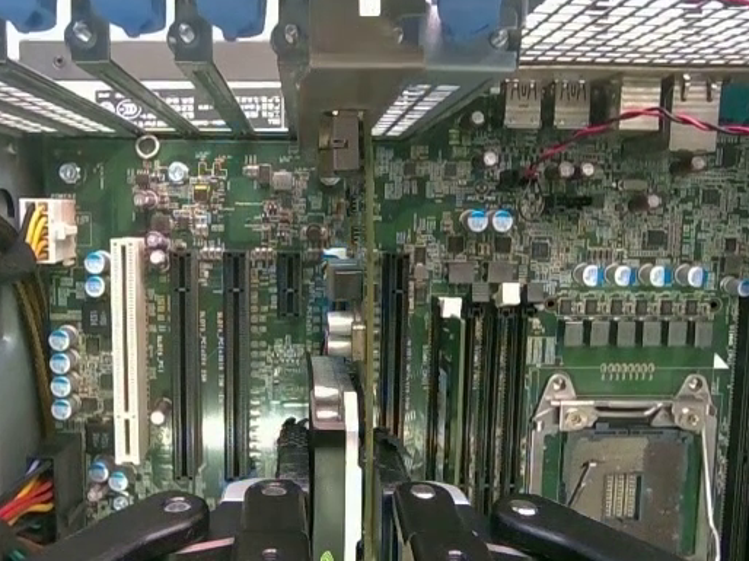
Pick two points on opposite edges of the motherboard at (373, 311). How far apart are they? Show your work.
Actual size ≈ 27.5 cm
Endpoints: (48, 286), (735, 340)
Size in the image = √((735 - 48)² + (340 - 286)²) = 689 px
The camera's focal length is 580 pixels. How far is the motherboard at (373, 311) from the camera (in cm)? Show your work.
Depth = focal length × actual size / size in the image = 580 × 27.5 / 689 = 23.1 cm
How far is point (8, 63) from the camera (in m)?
0.11
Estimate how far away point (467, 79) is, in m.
0.12
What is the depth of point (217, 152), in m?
0.22
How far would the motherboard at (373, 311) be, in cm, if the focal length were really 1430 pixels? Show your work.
Depth = focal length × actual size / size in the image = 1430 × 27.5 / 689 = 57.1 cm
